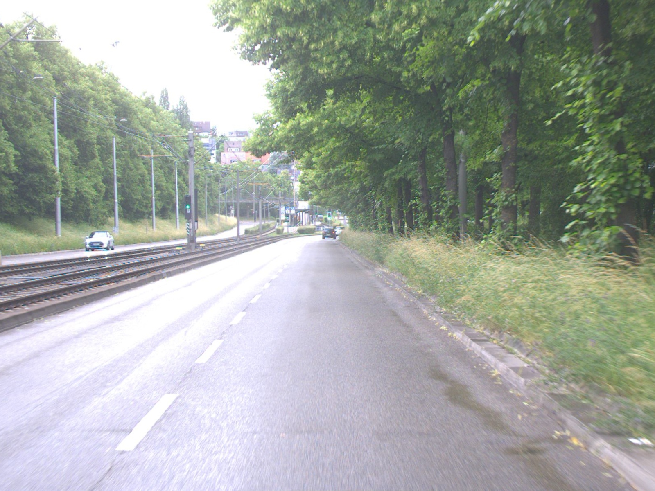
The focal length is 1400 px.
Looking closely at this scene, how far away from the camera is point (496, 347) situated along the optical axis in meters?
16.3

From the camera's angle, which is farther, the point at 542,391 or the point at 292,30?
the point at 292,30

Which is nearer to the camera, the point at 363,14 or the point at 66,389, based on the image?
the point at 66,389

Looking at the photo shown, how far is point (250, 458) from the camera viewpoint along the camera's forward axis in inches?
360

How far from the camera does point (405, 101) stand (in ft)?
133

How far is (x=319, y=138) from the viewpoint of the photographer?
51244 mm

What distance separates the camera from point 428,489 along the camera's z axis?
807cm

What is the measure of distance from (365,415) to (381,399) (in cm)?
109

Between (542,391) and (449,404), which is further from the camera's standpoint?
(449,404)

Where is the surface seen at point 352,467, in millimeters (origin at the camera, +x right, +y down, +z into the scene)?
(160, 1408, 8956)

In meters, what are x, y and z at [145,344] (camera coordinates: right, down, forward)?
(-2.29, 1.24, 17.67)

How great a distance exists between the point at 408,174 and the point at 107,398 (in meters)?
39.7

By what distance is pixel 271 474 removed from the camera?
870 centimetres

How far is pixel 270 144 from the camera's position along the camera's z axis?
52913mm

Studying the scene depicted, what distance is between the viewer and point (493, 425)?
36.1 ft

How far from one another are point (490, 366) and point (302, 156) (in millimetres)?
38781

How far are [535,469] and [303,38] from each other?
52.0 ft

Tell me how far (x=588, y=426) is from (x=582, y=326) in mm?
1244

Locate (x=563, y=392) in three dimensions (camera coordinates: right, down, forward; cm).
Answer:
(192, 119, 1142)

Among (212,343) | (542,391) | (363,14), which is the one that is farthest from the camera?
(363,14)

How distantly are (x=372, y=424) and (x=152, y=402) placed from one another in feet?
6.99

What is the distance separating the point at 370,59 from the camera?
36.2 m

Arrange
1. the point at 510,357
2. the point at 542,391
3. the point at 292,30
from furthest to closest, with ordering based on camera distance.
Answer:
1. the point at 292,30
2. the point at 510,357
3. the point at 542,391
